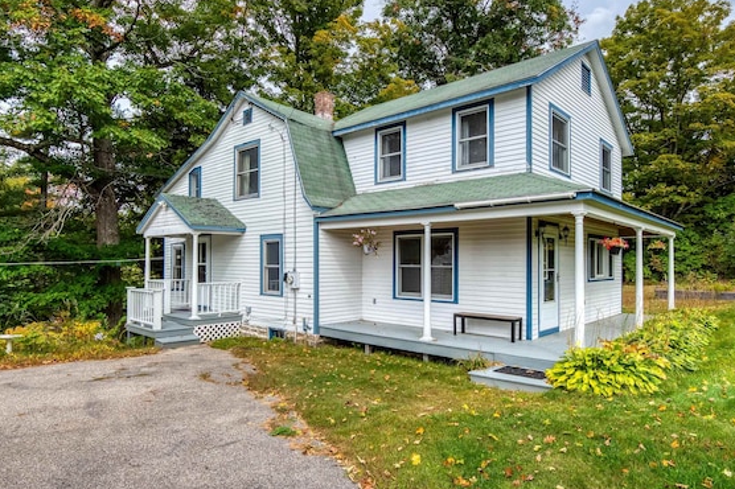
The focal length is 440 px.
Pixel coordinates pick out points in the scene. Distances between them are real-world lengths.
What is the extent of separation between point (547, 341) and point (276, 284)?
6761mm

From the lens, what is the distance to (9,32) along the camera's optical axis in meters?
14.5

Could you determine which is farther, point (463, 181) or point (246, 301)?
point (246, 301)

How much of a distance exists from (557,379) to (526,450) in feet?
7.10

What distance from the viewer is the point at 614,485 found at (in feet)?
11.7

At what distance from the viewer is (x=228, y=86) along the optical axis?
20896mm

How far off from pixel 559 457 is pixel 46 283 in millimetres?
17682

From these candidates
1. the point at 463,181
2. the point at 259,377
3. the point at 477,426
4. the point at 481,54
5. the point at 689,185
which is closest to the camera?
the point at 477,426

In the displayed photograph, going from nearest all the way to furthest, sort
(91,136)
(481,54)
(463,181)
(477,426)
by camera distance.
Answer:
1. (477,426)
2. (463,181)
3. (91,136)
4. (481,54)

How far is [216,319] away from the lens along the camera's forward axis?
11.8m

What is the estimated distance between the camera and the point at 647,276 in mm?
21265

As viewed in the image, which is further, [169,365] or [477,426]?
[169,365]

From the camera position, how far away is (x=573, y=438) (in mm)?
4399

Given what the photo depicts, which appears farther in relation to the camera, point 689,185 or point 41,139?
point 689,185

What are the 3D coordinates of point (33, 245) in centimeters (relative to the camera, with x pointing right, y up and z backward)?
(-1105, -4, -1477)

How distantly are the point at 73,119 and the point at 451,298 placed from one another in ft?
53.1

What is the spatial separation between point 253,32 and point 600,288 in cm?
1883

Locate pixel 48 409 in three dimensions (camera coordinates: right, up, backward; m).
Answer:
(-4.40, -2.27, -6.08)

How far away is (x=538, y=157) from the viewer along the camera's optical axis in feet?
29.9

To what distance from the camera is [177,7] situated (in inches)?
702

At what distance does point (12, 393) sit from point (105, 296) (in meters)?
10.0

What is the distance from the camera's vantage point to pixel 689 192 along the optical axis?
21084 mm

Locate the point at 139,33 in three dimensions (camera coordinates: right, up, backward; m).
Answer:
(-9.14, 8.45, -18.06)
